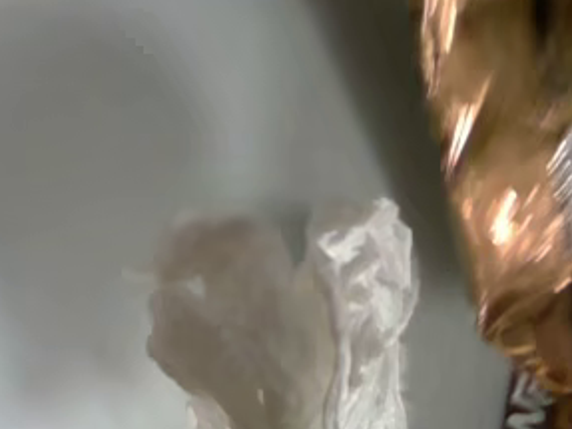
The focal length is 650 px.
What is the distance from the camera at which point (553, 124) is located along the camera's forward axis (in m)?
0.110

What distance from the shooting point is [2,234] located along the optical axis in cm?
11.9

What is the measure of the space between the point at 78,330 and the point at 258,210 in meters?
0.043

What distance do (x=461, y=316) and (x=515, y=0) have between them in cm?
6.7

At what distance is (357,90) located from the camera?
0.404 feet

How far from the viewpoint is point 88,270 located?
12.4cm

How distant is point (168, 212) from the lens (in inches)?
4.86

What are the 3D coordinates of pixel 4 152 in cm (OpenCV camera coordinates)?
(-5.0, -1.1, 11.4)

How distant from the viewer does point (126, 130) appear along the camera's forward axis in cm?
11.7

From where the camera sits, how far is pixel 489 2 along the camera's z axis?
0.348 feet

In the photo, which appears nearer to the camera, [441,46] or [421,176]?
[441,46]

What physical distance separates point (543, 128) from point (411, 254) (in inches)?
1.47

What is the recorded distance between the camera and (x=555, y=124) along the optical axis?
0.359 feet

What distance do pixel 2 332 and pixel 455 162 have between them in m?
0.091

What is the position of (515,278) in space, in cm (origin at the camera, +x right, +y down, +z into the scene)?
(4.2, 1.2, 11.7)

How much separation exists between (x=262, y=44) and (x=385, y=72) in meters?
0.024

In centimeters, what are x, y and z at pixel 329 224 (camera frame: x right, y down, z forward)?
(0.8, 0.2, 12.2)

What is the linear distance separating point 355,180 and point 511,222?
0.030 meters

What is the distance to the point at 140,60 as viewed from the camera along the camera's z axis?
4.47 inches
